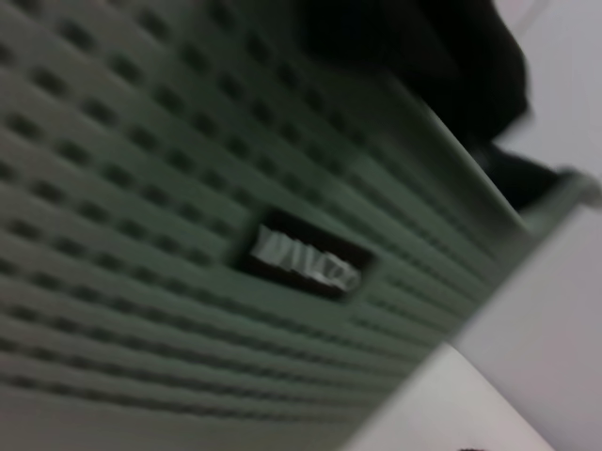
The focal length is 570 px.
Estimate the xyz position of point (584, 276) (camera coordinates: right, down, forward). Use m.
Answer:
(0.330, 0.055, 0.659)

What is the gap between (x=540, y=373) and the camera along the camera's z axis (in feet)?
2.21

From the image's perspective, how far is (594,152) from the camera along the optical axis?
659 millimetres

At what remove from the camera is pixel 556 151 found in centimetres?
62.8

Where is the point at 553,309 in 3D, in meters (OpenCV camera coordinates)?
(0.304, 0.096, 0.679)

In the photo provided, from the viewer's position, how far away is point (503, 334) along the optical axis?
27.20 inches

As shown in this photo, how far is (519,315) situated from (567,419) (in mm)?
126

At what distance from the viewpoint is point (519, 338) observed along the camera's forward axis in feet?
2.23

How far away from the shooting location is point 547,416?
0.67 metres

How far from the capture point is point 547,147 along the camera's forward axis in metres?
0.62

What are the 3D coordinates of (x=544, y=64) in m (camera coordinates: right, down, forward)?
(0.235, -0.155, 0.546)

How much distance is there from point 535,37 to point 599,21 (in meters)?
0.08

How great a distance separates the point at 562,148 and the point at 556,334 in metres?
0.21

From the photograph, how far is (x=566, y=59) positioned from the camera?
1.825 feet

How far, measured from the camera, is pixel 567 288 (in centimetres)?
67.0

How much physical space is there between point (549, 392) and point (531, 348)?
0.175 ft

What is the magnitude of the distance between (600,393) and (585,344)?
56 millimetres
